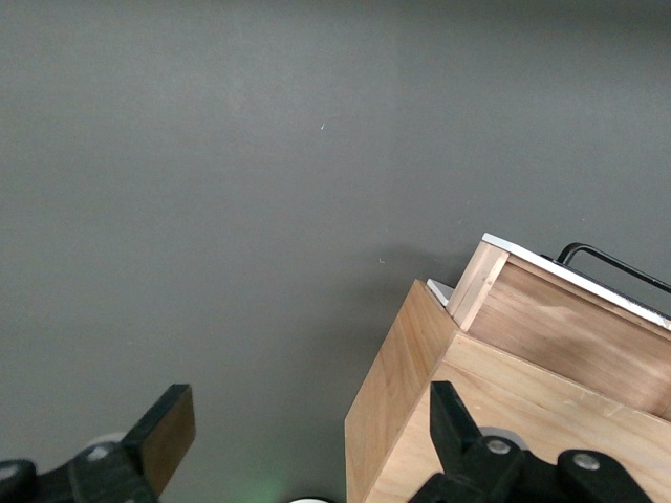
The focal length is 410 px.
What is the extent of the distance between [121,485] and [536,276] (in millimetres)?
460

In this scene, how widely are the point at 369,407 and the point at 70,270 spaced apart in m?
0.47

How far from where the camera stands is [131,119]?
21.62 inches

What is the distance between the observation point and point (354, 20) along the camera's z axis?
0.53m

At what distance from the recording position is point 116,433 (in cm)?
64.6

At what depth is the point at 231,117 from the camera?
550 mm

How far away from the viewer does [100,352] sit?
0.62 m

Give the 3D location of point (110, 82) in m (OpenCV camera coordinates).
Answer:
(-0.305, -0.233, 0.539)

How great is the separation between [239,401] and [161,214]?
1.020 ft

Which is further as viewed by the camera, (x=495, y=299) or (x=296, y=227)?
(x=296, y=227)

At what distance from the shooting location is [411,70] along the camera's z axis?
53.9 centimetres

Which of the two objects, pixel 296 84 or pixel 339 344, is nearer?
pixel 296 84

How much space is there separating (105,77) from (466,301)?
1.779 feet

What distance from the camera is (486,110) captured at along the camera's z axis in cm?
55.1

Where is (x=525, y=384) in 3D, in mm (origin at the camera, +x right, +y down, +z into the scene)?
(184, 126, 396)

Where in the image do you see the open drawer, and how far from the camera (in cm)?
(566, 314), 46.7 cm

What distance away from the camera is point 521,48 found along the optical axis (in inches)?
21.07
